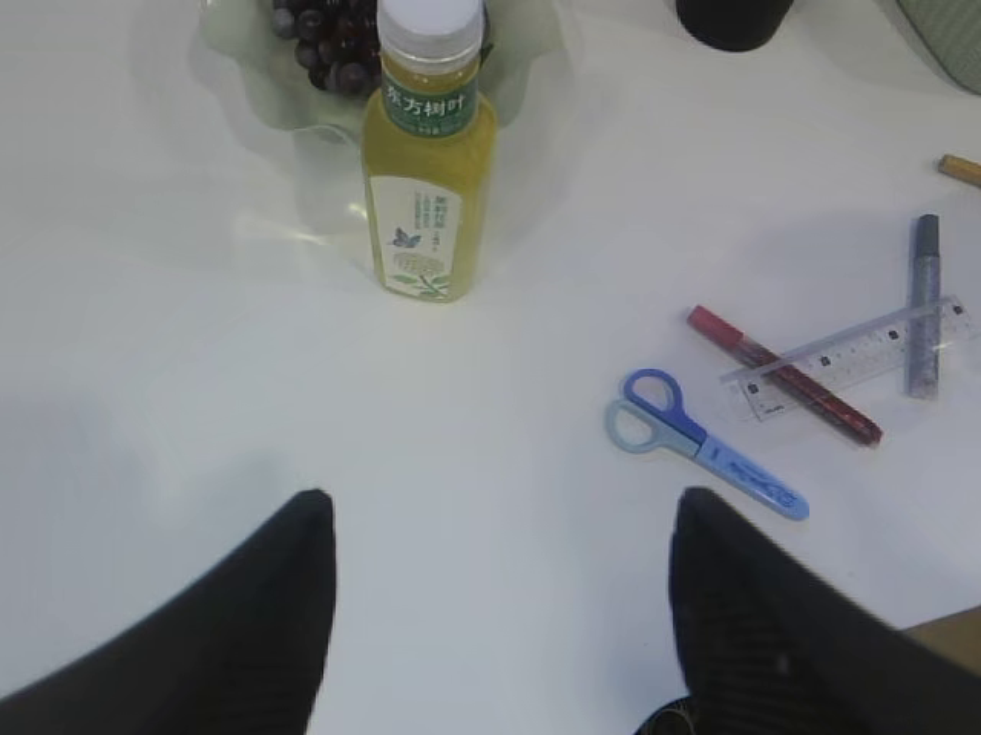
1. After a horizontal flip of the picture, would the bottle located at (431, 126) sit further to the right or left than the ruler located at (866, 351)?
right
2. If this photo were rotated 180 degrees, which side of the ruler located at (866, 351) would the bottle located at (431, 126) be on: left or right?
right
3. If the arm drove the camera straight at either of the bottle located at (431, 126) or the silver glitter glue pen located at (925, 328) at the same speed, which would leave less time to stop before impact?
the bottle
4. Scanning the photo from its left edge to its right, does the centre come before or after the silver glitter glue pen located at (925, 328)?
before
5. If y counts upward from the bottom of the image, does max(y of the ruler located at (866, 351), y of the bottle located at (431, 126)) equal the y of the ruler located at (866, 351)?
no
6. Moving straight at a fixed speed, which of the silver glitter glue pen located at (925, 328) or the bottle located at (431, 126) would take the camera more seconds to touch?
the silver glitter glue pen
